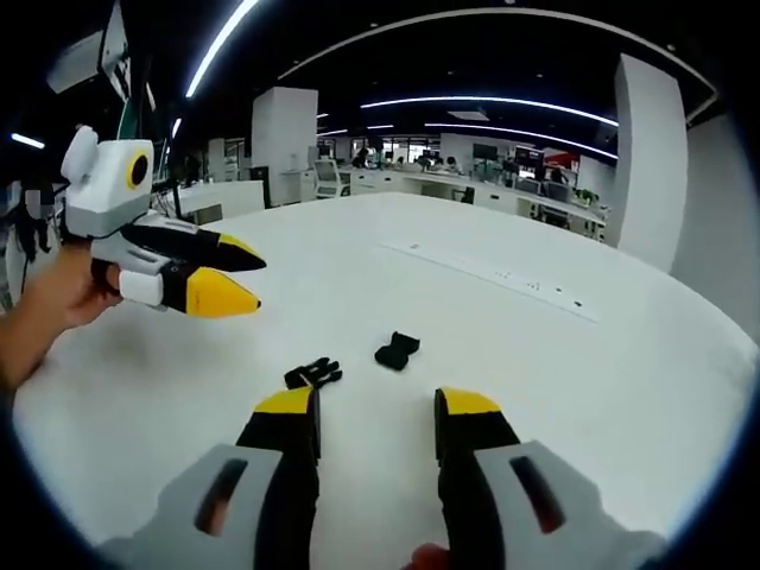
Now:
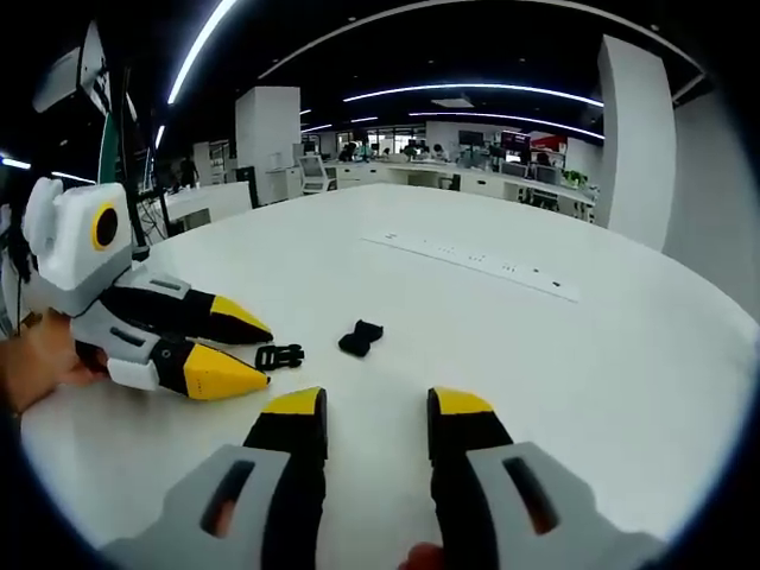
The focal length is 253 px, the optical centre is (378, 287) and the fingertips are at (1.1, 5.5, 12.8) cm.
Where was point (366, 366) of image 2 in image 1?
[403, 380]
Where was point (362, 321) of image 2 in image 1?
[398, 333]
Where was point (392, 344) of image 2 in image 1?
[427, 356]
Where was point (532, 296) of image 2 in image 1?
[554, 314]
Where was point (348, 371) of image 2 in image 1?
[386, 385]
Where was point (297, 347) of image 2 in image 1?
[325, 360]
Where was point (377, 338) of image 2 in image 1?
[414, 351]
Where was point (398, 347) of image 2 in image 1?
[431, 360]
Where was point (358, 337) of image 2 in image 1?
[394, 350]
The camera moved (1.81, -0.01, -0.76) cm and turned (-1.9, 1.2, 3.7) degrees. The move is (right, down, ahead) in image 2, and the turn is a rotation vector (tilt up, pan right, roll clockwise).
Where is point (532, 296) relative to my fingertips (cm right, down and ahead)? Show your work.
Match in image 1: (554, 314)
Lens distortion: too large to triangulate
Depth ≈ 22.3 cm
Right of the camera ≈ 15.6 cm
Down from the camera ≈ 0.9 cm
From the fingertips = (right, down, depth) − fingertips = (15.6, 0.9, 22.3) − (1.1, 5.5, 12.8) = (14.5, -4.6, 9.5) cm
If I closed now, would that point be between the fingertips? no
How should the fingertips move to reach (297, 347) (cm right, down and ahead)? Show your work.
Match in image 1: (325, 360)
Lens distortion: too large to triangulate
Depth ≈ 16.7 cm
Right of the camera ≈ -5.7 cm
Down from the camera ≈ 4.2 cm
From the fingertips = (right, down, depth) − fingertips = (-5.7, 4.2, 16.7) − (1.1, 5.5, 12.8) = (-6.8, -1.3, 3.9) cm
If I closed now, would that point be between the fingertips? no
